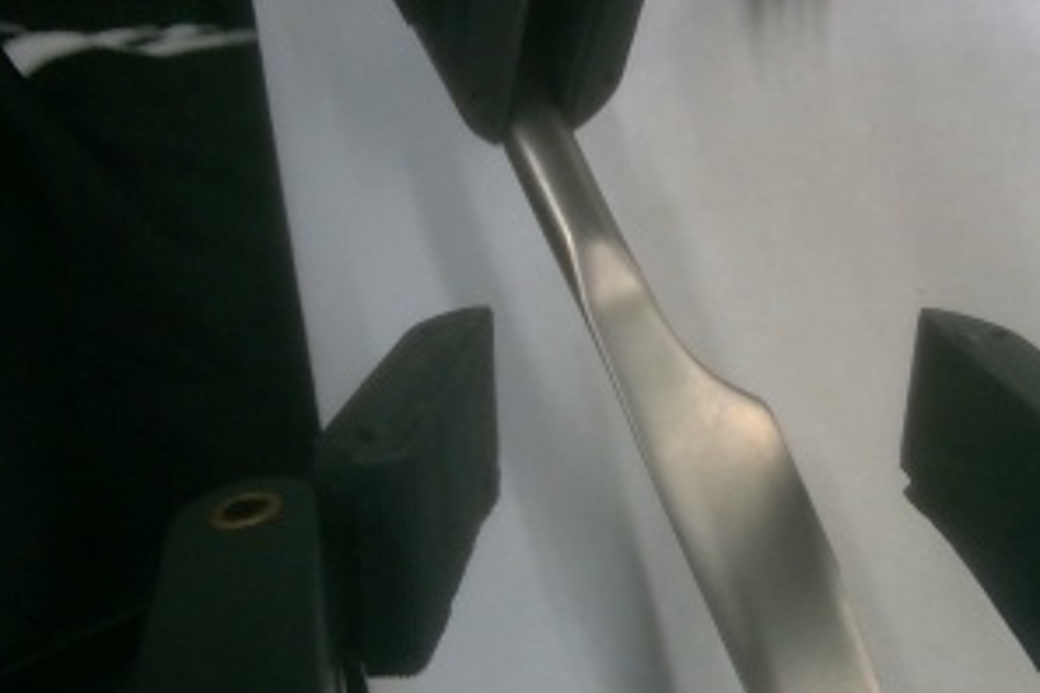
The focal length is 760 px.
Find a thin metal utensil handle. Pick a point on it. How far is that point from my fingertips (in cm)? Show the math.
Where the fingertips would meet: pixel (692, 353), depth ≈ 11.2 cm
Thin metal utensil handle: pixel (719, 460), depth ≈ 8.6 cm
Forward = object depth - fingertip depth = 8.6 - 11.2 = -2.6 cm
Right of the fingertips ≈ 0.1 cm
Down from the fingertips ≈ 1.0 cm
Straight-line distance = √(forward² + right² + down²) = √((-2.6)² + 0.1² + 1.0²) = 2.8 cm
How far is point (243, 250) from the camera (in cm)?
21.1
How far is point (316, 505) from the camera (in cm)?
6.9
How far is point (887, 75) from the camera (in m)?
0.201
